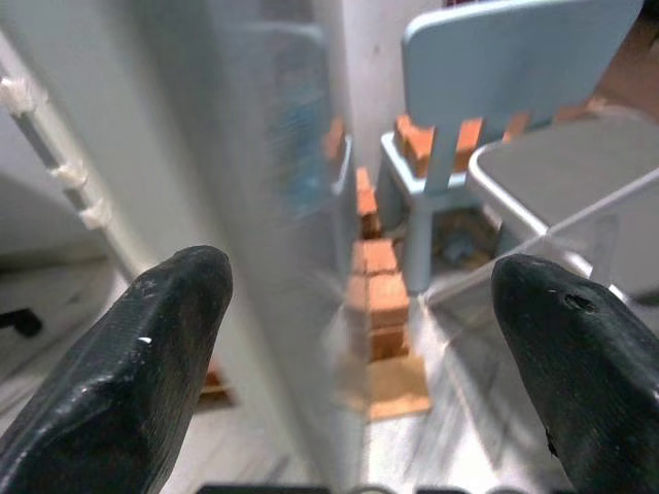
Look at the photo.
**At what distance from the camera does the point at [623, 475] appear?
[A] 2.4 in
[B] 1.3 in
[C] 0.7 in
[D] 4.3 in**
[A] 2.4 in

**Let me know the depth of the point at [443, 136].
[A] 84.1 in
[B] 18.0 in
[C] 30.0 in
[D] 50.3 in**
[C] 30.0 in

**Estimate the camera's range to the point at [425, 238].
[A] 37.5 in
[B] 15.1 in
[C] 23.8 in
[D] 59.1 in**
[A] 37.5 in

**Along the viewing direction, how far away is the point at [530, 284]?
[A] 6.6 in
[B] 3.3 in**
[B] 3.3 in

